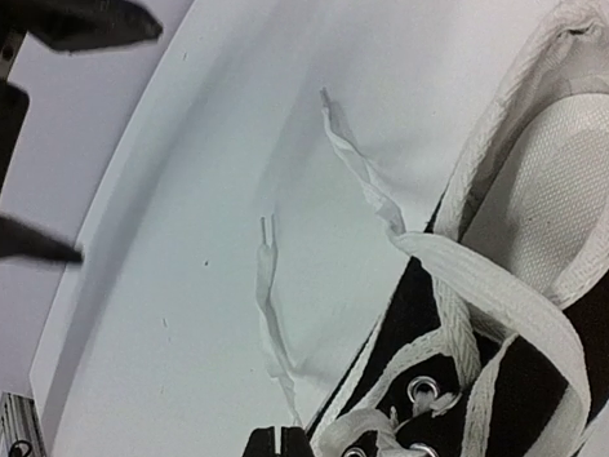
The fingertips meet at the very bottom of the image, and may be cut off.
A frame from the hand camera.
<question>Report the shoe's offset above or below the gripper's aim line in the gripper's own frame. Answer in a sentence.</question>
<answer>It's 2.8 cm up.</answer>
<question>Tell me the sideways offset of the shoe relative to the end effector. Tell me briefly.</question>
<answer>Close to 8.2 cm right.</answer>
<question>How far forward along the gripper's pointing direction does the shoe sit relative to the gripper's fingertips? Tell me briefly.</question>
<answer>3.6 cm or so.</answer>
